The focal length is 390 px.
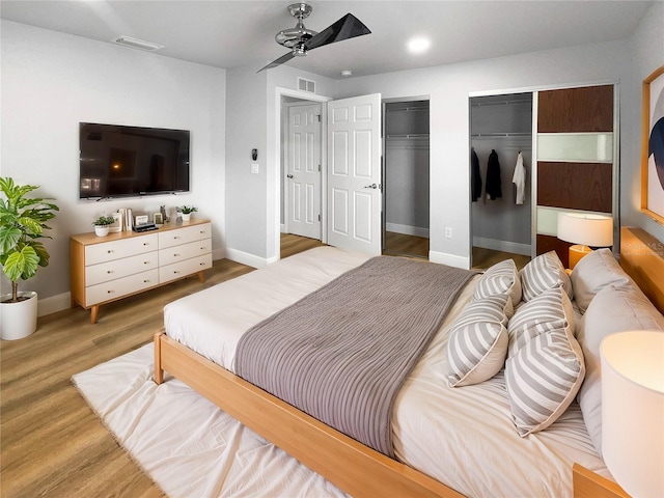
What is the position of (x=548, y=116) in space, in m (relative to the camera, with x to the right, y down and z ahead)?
(2.14, -1.31, 3.90)

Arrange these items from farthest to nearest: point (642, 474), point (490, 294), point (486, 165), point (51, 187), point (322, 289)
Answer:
point (486, 165) > point (51, 187) > point (322, 289) > point (490, 294) > point (642, 474)

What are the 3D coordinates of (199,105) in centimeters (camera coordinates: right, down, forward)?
(-154, -168, 459)

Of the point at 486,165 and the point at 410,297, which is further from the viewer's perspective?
the point at 486,165

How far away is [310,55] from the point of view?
4.16 meters

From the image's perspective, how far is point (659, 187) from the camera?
2.29 meters

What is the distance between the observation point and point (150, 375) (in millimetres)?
2451

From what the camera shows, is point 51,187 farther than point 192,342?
Yes

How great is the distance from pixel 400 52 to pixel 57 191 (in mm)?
3474

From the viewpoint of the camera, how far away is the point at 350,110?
5039 millimetres

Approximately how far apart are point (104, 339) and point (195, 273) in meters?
1.38

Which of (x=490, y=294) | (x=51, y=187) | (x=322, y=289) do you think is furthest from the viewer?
(x=51, y=187)

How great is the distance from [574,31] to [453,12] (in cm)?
123

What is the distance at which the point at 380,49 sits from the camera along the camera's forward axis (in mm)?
3855

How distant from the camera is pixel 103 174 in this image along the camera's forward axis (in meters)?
3.73

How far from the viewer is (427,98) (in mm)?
4660

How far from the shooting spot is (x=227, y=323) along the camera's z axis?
1979 millimetres

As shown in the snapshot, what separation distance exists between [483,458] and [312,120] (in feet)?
18.1

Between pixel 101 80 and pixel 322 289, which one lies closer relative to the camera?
pixel 322 289

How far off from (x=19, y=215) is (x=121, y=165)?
104 centimetres

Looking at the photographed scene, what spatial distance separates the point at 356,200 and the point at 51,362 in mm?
3646

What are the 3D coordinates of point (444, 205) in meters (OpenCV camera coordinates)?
(1.35, -0.52, 4.72)

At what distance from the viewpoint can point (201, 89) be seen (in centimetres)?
458
